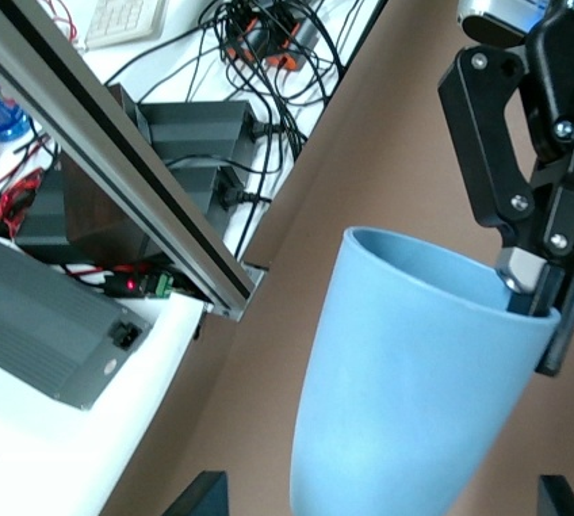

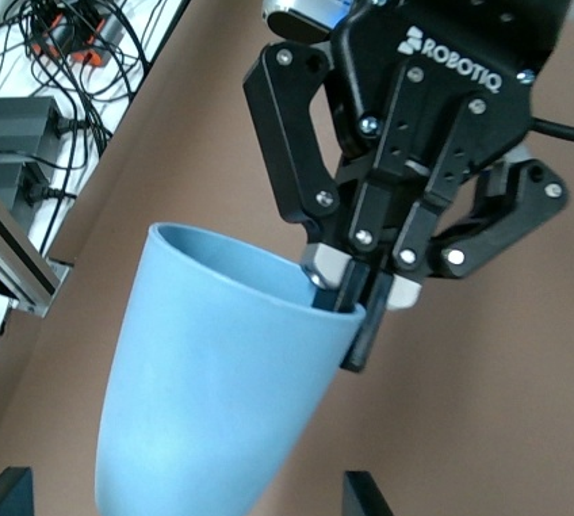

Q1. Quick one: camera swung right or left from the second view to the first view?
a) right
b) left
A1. b)

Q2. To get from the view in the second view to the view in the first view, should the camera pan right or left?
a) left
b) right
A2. a)

